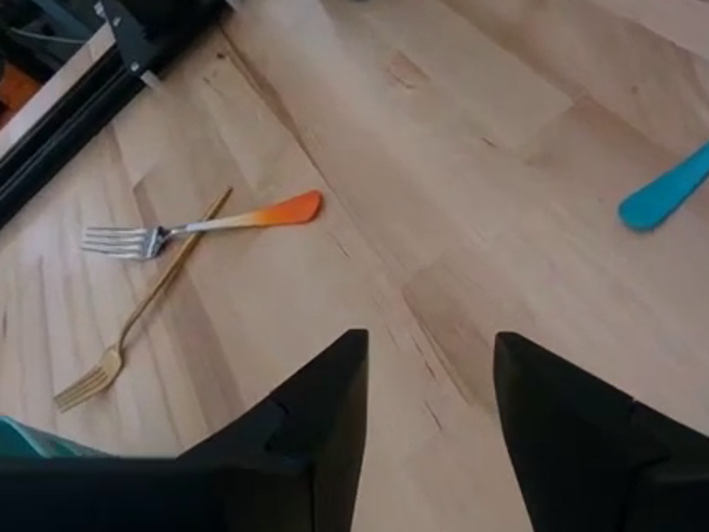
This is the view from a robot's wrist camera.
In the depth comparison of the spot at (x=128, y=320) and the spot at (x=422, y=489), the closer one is the spot at (x=422, y=489).
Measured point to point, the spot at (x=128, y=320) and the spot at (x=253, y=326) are 114 mm apart.
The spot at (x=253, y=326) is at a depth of 327 mm.
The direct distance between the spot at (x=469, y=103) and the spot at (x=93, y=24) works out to 2983 mm.
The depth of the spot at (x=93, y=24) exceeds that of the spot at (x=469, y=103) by 2424 mm.
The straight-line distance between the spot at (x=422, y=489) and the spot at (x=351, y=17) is 336 mm.
